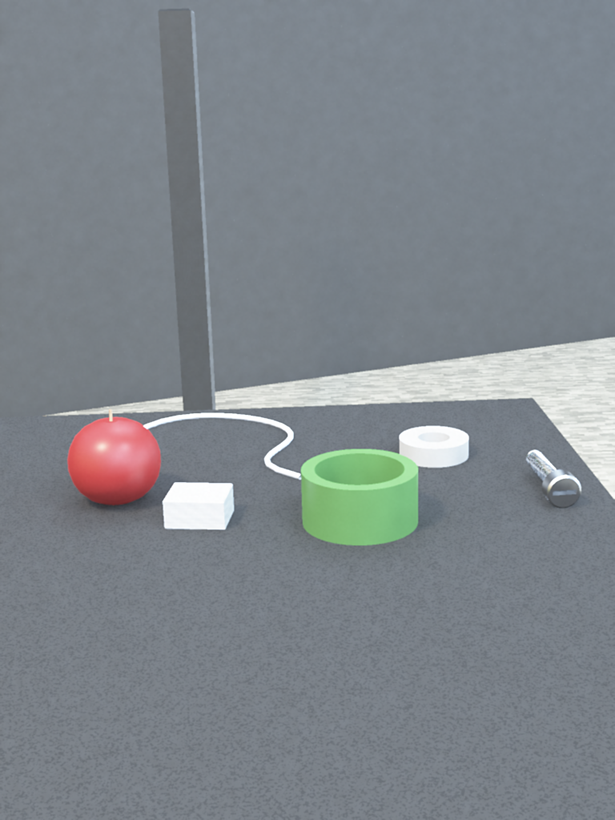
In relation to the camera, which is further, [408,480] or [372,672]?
[408,480]

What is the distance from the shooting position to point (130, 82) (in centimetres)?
350.2

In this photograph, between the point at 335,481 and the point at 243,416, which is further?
the point at 243,416

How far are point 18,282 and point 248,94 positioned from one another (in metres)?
0.968

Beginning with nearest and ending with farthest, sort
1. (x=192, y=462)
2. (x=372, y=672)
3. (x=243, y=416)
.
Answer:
(x=372, y=672) < (x=192, y=462) < (x=243, y=416)

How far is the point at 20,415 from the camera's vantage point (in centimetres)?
365.4

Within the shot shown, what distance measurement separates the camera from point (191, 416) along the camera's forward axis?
1.233m

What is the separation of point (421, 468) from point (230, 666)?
393 millimetres

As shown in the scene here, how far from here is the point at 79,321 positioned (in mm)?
3645

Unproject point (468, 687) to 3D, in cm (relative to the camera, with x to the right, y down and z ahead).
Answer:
(10.0, 17.3, 69.5)

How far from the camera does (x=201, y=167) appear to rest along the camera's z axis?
2.414 m

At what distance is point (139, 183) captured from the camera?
359.8cm

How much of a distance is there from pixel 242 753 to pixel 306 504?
314 mm

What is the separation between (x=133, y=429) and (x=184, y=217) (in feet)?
4.795

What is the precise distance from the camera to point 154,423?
47.64 inches

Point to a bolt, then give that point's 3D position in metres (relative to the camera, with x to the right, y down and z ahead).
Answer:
[555,481], at (0.213, 0.061, 0.955)

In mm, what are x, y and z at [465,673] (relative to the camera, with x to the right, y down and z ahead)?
(101, 169, 711)

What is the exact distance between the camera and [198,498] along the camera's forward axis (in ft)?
3.082
